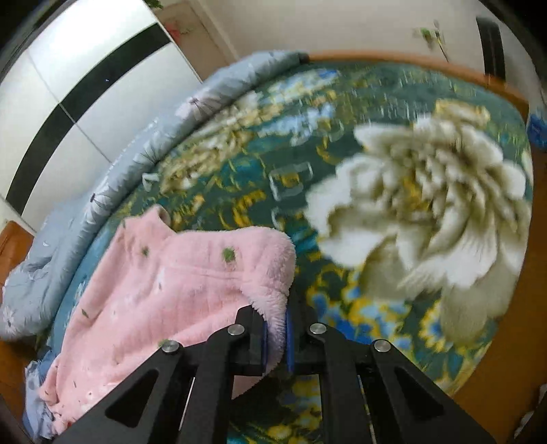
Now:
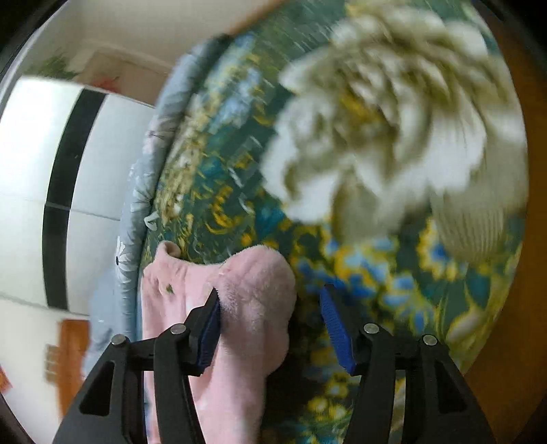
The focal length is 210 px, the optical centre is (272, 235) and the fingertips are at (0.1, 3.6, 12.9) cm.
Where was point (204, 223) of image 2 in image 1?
[217, 213]
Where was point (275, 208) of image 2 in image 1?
[309, 236]
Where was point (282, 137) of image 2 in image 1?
[339, 180]
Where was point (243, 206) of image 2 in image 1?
[272, 219]
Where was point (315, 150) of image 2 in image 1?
[367, 206]
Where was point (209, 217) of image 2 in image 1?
[226, 210]
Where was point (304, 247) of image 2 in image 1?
[327, 284]
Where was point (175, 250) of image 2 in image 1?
[167, 220]
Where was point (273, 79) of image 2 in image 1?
[346, 123]
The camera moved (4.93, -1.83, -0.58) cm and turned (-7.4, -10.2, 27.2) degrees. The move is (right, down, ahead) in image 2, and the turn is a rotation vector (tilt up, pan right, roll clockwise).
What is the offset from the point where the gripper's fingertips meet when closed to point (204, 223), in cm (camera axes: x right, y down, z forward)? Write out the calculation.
Match in image 1: (217, 213)
Lens distortion: small
Without the rotation = (217, 213) rotated by (7.4, 10.2, -27.2) degrees = (244, 206)
Shift in x = 244 - 204 = 40 px
Pixels from centre = 244 - 272 = -28 px
Depth = (focal length × move right - pixels from centre × move ahead) / shift = (210 × 4.93 - (-28) × (-0.58)) / 40 = (1035.3 - 16.24) / 40 = 1019.06 / 40 = 25.5 cm
Right of the camera ≈ -8.6 cm
Down from the camera ≈ -1.5 cm
Offset = (right, down, depth) - fingertips = (-8.6, -1.5, 25.5) - (0.1, 3.6, 12.9) = (-8.7, -5.1, 12.6) cm
Between the fingers? no
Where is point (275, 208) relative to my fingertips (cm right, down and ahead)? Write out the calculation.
Match in image 1: (309, 236)
Lens distortion: small
Without the rotation = (309, 236) rotated by (7.4, 10.2, -27.2) degrees = (338, 182)
Shift in x = 338 - 275 = 63 px
Pixels from centre = 338 - 272 = 66 px
Depth = (focal length × move right - pixels from centre × move ahead) / shift = (210 × 4.93 - 66 × (-0.58)) / 63 = (1035.3 - (-38.28)) / 63 = 1073.58 / 63 = 17.0 cm
Right of the camera = (x - centre x) × depth / focal length = (275 - 272) × 17.0 / 210 = 0.2 cm
Down from the camera = (y - centre y) × depth / focal length = (208 - 235) × 17.0 / 210 = -2.2 cm
Offset = (right, down, depth) - fingertips = (0.2, -2.2, 17.0) - (0.1, 3.6, 12.9) = (0.1, -5.8, 4.1) cm
Between the fingers? no
